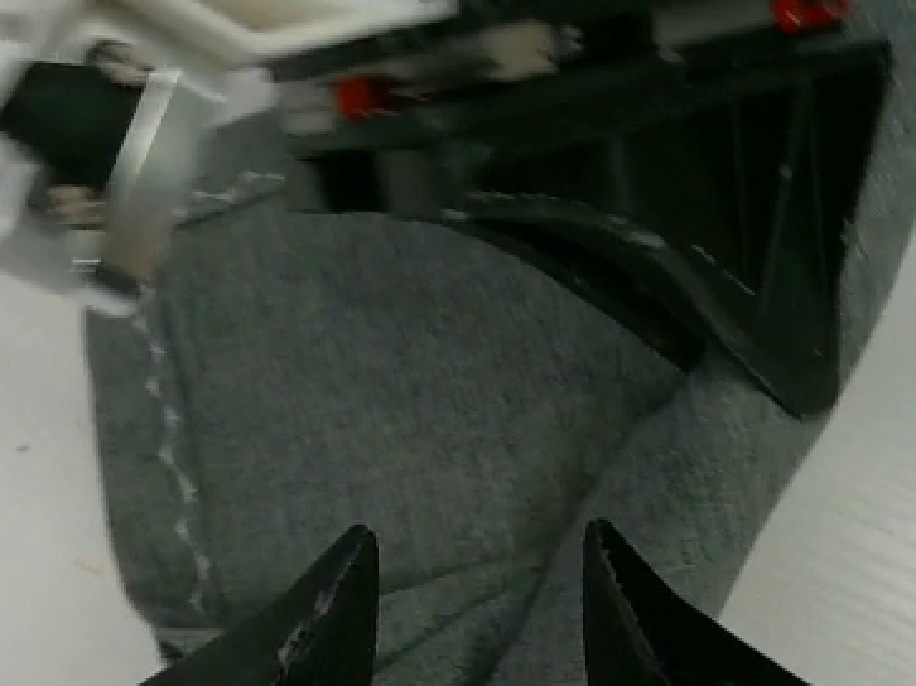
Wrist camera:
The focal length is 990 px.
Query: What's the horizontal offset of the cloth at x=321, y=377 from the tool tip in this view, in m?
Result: left 0.045
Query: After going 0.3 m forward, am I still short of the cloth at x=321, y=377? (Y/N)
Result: N
